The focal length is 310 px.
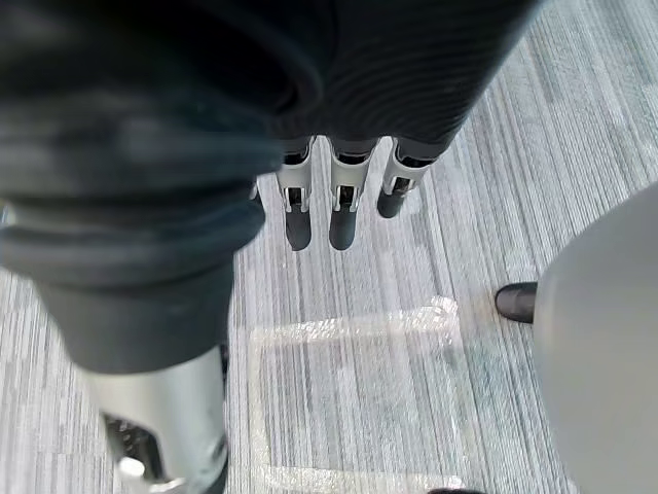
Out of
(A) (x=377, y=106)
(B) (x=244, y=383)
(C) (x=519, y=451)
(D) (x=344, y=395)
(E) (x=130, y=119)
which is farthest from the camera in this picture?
(B) (x=244, y=383)

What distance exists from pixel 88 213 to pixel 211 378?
3.7 cm

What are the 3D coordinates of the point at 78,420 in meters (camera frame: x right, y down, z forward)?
(-0.661, 0.445, 0.842)

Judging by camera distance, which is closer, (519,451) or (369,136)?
(369,136)

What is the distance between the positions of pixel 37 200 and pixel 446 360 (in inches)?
22.33

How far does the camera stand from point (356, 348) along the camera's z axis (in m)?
0.576

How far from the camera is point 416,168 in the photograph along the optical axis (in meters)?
0.126

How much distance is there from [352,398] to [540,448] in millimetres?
290

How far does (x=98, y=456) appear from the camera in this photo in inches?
30.78

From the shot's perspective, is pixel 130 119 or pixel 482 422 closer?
pixel 130 119

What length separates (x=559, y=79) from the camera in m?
0.553

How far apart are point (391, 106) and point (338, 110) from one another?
0.012m

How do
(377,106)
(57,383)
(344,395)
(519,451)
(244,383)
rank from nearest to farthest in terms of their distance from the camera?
(377,106)
(519,451)
(344,395)
(244,383)
(57,383)

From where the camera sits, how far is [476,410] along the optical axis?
1.615 ft

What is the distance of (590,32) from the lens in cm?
55.0

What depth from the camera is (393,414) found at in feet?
1.746

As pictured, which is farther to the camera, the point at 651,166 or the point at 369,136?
the point at 651,166

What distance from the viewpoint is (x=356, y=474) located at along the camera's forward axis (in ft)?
1.756

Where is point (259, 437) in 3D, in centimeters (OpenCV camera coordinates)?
(-12.1, 35.8, 61.8)

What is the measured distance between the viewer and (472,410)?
1.621ft

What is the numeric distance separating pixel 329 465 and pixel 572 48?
871 mm

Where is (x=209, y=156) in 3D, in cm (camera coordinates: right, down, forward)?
(-1.9, -1.7, 5.3)

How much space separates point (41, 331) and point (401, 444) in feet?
3.800
